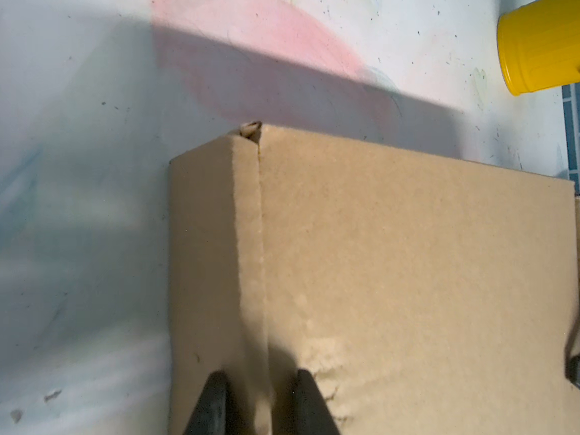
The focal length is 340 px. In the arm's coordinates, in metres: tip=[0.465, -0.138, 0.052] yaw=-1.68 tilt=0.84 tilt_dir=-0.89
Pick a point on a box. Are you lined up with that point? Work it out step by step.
Box: at (415, 278)
Going straight down, the gripper lands at: (253, 386)
Gap right in the picture ≈ 0.069 m
Gap up in the picture ≈ 0.022 m
Picture right, in the arm's axes = (cos(yaw), sin(yaw)) = (cos(-1.68), sin(-1.68)) = (-0.109, -0.994)
Picture up, in the arm's axes = (-sin(yaw), cos(yaw)) = (0.994, -0.109)
Move = gap right * picture right + gap up * picture up = 0.069 * (-0.109, -0.994) + 0.022 * (0.994, -0.109) = (0.014, -0.071) m
Target = tip + move = (0.465, -0.138) + (0.014, -0.071) = (0.479, -0.209) m
Length of the move = sqrt(0.014^2 + (-0.071)^2) = 0.072 m
Lined up (within 0.02 m)? 0.072 >= 0.02, so no
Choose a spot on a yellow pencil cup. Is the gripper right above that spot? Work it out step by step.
Yellow pencil cup: at (576, 26)
Going straight down, the gripper lands at: (253, 386)
Gap right in the picture ≈ 0.383 m
Gap up in the picture ≈ 0.220 m
Picture right, in the arm's axes = (cos(yaw), sin(yaw)) = (cos(-1.68), sin(-1.68)) = (-0.109, -0.994)
Picture up, in the arm's axes = (-sin(yaw), cos(yaw)) = (0.994, -0.109)
Move = gap right * picture right + gap up * picture up = 0.383 * (-0.109, -0.994) + 0.220 * (0.994, -0.109) = (0.177, -0.405) m
Target = tip + move = (0.465, -0.138) + (0.177, -0.405) = (0.642, -0.543) m
Length of the move = sqrt(0.177^2 + (-0.405)^2) = 0.442 m
Lined up (within 0.02 m)? 0.442 >= 0.02, so no
